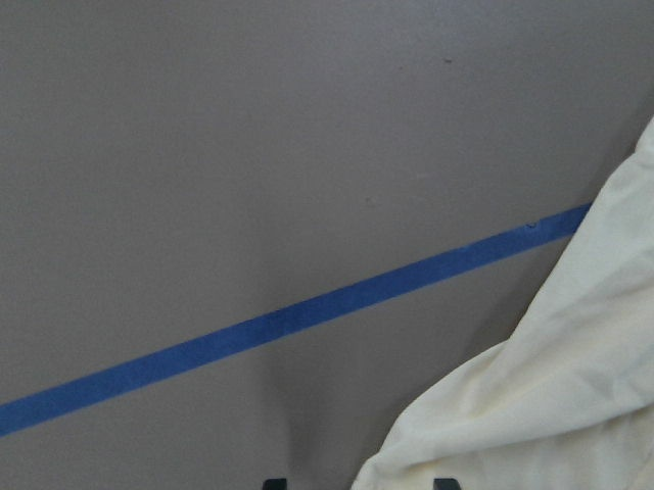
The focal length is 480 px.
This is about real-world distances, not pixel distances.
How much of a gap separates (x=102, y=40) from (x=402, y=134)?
0.398ft

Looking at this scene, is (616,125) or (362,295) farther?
(616,125)

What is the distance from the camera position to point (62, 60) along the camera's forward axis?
178mm

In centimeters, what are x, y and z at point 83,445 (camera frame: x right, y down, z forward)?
(-8.3, 6.7, 16.0)

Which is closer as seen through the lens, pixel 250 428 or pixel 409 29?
pixel 250 428

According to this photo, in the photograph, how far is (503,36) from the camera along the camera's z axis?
205 mm

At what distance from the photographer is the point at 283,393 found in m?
0.17

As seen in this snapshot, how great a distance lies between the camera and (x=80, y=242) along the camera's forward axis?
170 mm

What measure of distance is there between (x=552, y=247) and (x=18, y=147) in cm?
20.8

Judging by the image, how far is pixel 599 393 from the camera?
0.17 meters

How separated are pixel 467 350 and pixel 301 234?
3.07 inches

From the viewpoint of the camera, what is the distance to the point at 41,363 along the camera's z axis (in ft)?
0.53

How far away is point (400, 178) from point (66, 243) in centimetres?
12.6

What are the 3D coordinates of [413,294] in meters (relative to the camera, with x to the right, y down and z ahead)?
(0.033, 0.018, 0.183)

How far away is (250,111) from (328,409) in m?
0.12

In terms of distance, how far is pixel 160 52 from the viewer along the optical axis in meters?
0.18

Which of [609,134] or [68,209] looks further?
[609,134]

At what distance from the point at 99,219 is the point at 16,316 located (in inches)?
1.69

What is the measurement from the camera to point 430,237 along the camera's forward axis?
187mm

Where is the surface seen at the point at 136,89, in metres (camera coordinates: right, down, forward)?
(-0.072, -0.060, 0.180)

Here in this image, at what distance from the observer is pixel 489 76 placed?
201 mm
